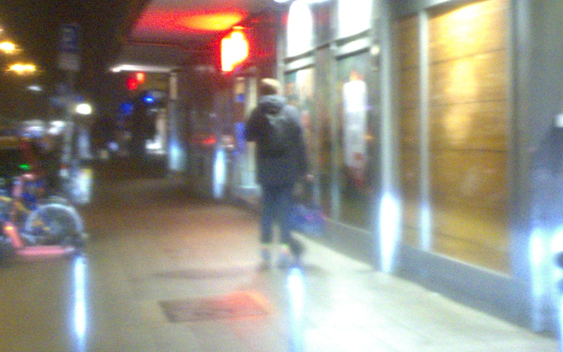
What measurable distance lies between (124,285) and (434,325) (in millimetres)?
4614

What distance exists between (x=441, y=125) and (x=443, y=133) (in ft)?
0.30

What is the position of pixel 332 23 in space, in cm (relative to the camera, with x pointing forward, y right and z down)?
(1685, 64, -189)

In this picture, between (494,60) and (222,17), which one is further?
(222,17)

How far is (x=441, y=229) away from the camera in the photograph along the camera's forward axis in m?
11.8

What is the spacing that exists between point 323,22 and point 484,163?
6.82 m

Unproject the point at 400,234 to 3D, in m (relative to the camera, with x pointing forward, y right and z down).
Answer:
(13.13, 1.16, 0.56)

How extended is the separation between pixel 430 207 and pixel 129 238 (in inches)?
256

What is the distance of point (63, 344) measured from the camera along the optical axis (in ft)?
32.8

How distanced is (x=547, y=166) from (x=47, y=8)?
39.3 feet

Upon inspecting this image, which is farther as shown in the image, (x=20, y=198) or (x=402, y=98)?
(x=20, y=198)

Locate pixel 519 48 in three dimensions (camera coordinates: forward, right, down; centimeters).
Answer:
(944, 167, -89)

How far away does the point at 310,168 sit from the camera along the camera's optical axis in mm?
14232

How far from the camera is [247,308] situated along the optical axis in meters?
11.4

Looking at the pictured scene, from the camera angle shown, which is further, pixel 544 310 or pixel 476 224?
pixel 476 224

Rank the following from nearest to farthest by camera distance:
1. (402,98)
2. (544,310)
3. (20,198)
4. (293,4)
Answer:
(544,310) < (402,98) < (20,198) < (293,4)

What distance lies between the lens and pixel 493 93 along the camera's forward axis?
10116 mm

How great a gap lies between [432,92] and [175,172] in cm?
3186

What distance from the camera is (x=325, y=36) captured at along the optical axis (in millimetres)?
17201

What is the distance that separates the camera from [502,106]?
10.1 m

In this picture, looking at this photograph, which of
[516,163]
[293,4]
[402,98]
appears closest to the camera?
[516,163]

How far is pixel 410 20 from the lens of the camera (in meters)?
12.7

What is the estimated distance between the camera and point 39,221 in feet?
57.5
